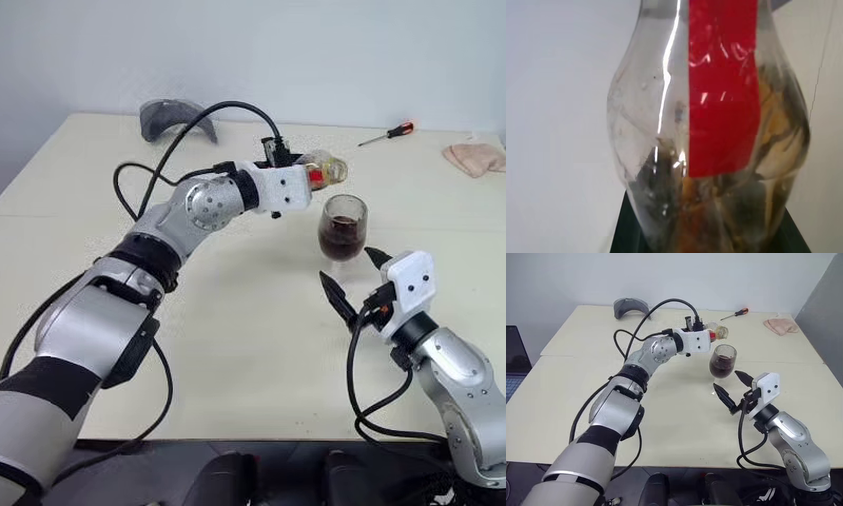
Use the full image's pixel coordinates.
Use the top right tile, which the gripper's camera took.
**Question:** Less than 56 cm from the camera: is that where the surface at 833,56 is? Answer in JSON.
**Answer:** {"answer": true}

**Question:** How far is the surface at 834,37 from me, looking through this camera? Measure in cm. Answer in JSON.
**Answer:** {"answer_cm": 38.8}

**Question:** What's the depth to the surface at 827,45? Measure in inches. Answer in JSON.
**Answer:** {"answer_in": 15.5}

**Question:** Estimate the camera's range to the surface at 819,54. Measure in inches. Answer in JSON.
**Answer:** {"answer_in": 15.7}

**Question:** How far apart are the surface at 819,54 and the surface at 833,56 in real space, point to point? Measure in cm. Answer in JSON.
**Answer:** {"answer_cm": 2.7}

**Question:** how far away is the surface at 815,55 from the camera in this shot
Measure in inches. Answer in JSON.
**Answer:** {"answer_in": 15.9}

